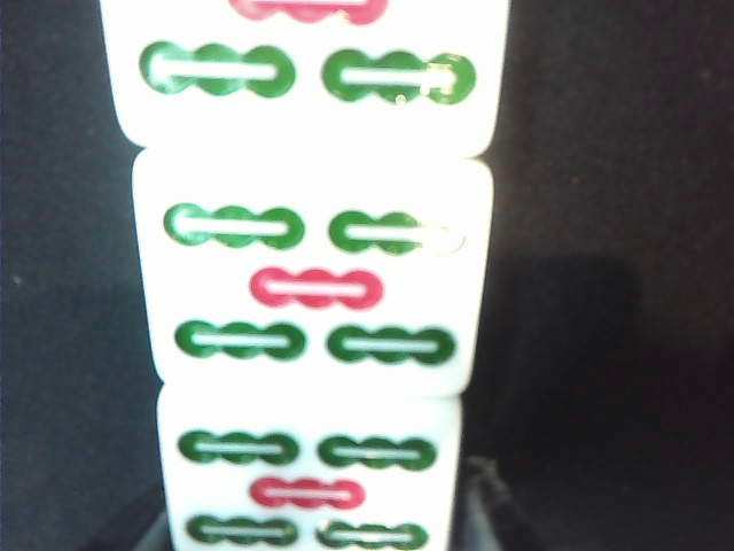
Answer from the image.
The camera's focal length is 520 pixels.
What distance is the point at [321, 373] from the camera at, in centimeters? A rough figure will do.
approximately 7 centimeters
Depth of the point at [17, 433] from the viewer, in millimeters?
approximately 101 millimeters
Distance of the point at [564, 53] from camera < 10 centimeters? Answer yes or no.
yes
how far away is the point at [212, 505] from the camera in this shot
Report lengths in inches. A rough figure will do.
approximately 3 inches
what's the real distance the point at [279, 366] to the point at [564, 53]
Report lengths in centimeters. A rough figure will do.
approximately 6 centimeters
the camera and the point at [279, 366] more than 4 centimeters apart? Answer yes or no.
yes
